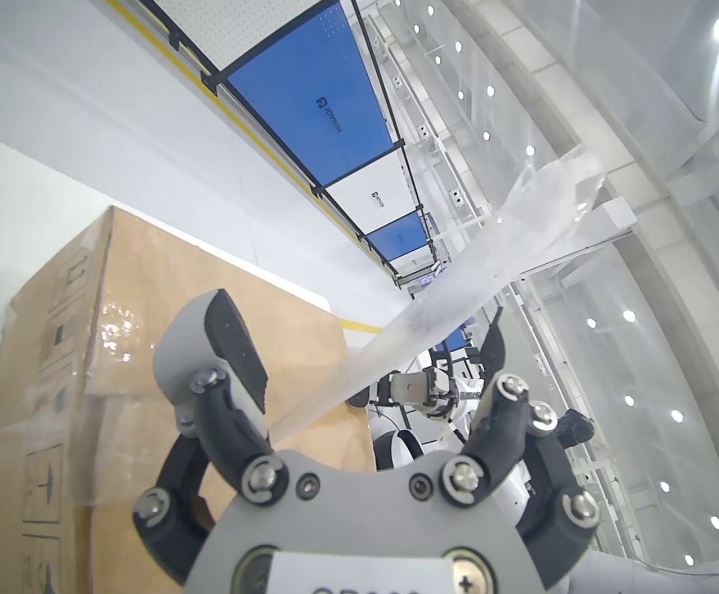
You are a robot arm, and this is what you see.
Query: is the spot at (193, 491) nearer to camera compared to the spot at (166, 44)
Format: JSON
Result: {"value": true}
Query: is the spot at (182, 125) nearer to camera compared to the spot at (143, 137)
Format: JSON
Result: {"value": false}
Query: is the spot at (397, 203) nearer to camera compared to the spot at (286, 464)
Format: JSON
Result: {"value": false}
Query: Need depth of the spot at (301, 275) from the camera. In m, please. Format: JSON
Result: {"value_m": 2.05}
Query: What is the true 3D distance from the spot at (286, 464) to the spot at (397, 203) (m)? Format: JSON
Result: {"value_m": 3.85}
